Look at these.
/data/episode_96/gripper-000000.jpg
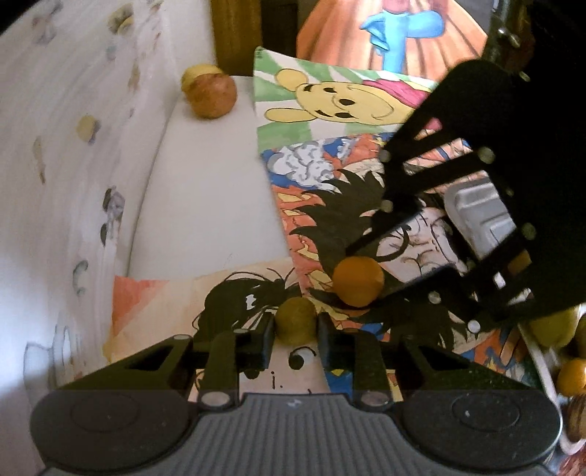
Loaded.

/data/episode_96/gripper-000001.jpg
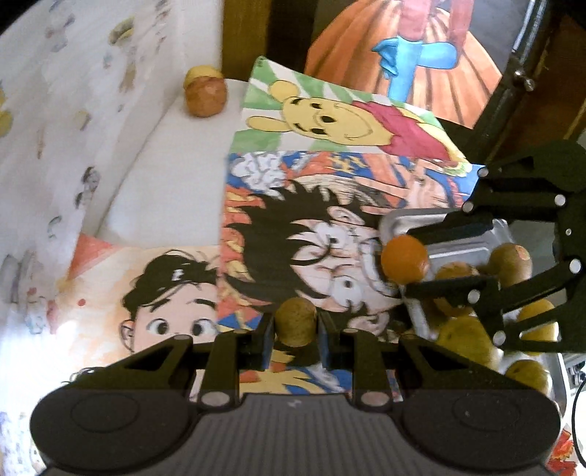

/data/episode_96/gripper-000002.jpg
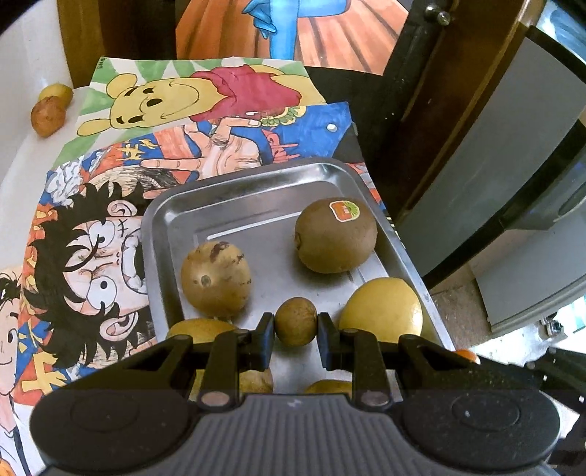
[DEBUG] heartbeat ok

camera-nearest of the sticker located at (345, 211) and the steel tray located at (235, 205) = the sticker
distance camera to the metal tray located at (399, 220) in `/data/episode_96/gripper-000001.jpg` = 26 cm
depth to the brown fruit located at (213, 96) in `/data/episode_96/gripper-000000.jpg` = 28 cm
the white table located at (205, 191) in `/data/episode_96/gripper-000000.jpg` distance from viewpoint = 23 cm
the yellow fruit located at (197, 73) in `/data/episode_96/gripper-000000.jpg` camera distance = 29 cm
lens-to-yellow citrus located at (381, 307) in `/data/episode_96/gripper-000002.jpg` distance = 15 cm
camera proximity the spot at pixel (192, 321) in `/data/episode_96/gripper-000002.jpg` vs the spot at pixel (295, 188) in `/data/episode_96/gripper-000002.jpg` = the spot at pixel (192, 321) in `/data/episode_96/gripper-000002.jpg`
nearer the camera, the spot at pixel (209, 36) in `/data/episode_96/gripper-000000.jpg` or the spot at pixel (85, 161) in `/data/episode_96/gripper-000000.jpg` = the spot at pixel (85, 161) in `/data/episode_96/gripper-000000.jpg`
